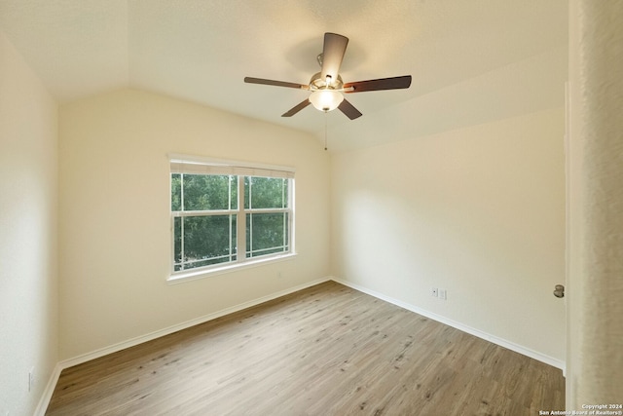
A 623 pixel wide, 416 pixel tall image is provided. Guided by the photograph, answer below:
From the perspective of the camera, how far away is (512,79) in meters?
2.09

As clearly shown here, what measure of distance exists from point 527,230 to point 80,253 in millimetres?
4200

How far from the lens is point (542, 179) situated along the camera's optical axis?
7.35 ft

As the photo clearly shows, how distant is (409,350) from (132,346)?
276 cm

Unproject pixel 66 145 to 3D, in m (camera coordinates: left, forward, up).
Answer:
(2.17, 2.14, 0.55)

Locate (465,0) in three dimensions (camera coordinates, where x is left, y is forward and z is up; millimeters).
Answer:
(-897, 1404, 1205)

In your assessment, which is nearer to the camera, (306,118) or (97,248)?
(97,248)

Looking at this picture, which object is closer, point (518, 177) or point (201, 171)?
point (518, 177)

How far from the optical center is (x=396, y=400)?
1824mm

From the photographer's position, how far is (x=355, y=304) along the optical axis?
11.0 feet

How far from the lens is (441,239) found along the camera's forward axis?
2.93m

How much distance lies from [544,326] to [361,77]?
2.85m

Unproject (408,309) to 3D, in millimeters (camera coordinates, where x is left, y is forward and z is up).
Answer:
(-1290, 3219, -1348)

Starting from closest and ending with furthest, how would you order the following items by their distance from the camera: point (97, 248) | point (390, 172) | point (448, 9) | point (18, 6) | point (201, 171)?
1. point (18, 6)
2. point (448, 9)
3. point (97, 248)
4. point (201, 171)
5. point (390, 172)

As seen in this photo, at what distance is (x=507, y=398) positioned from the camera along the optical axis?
1.83 metres

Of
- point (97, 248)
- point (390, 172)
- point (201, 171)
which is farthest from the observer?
point (390, 172)

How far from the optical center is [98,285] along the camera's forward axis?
228 centimetres

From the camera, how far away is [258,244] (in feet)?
11.7

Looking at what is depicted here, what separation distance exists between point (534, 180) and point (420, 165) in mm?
1136

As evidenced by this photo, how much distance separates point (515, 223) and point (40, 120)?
409cm

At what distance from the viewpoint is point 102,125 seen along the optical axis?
2.29 metres

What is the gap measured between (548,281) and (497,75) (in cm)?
191

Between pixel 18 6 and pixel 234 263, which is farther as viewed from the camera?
pixel 234 263
